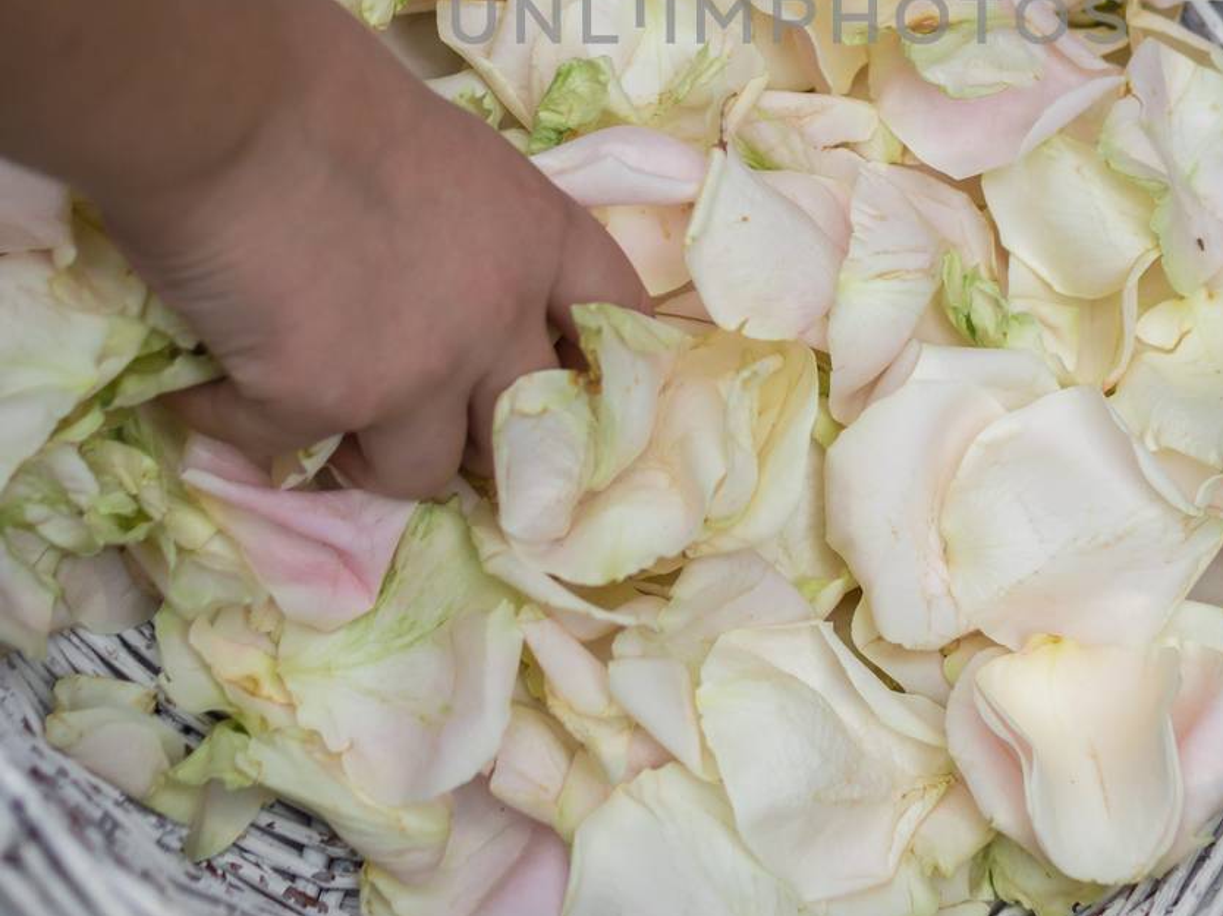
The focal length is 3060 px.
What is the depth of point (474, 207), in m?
0.458
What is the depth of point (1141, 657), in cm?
51.2
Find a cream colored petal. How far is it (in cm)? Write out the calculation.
Location: (1063, 529)
Endpoints: (852, 431), (1185, 595)
Span in pixels = √((1185 - 852)² + (595 - 431)²) = 371 px
Actual span ≈ 6.2 cm
Distance = focal length · actual span / span in pixels = 3060 · 6.2 / 371 = 51.1 cm
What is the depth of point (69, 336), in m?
0.473
